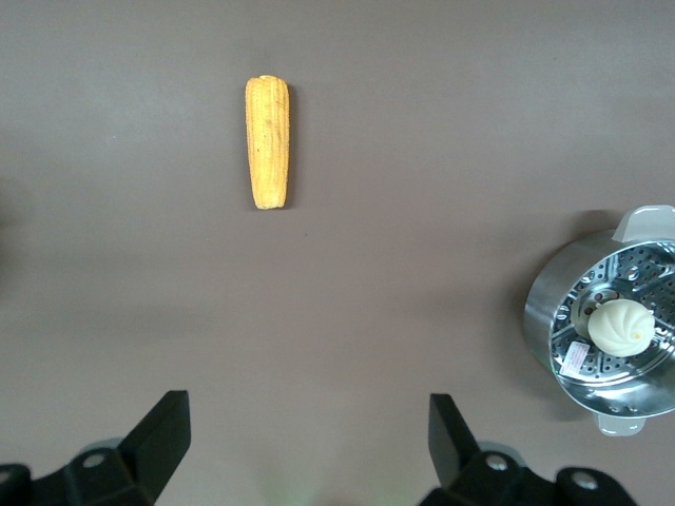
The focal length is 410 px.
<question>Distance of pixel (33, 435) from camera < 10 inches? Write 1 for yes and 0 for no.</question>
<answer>0</answer>
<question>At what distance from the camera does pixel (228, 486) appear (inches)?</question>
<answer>Pixel (228, 486) appears at a camera distance of 25.8 inches.</answer>
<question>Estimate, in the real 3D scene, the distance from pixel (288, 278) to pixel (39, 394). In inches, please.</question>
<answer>The segment joining pixel (288, 278) and pixel (39, 394) has a length of 16.9 inches.</answer>
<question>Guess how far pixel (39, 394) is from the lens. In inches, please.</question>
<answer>The z-distance from the camera to pixel (39, 394) is 24.2 inches.</answer>
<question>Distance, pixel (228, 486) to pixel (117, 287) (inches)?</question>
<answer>Taking depth into account, pixel (228, 486) and pixel (117, 287) are 14.4 inches apart.</answer>
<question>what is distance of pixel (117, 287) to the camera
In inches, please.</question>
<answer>The depth of pixel (117, 287) is 22.5 inches.</answer>
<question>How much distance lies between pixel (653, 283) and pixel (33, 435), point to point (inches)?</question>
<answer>As the crow flies, pixel (653, 283) to pixel (33, 435) is 37.2 inches.</answer>
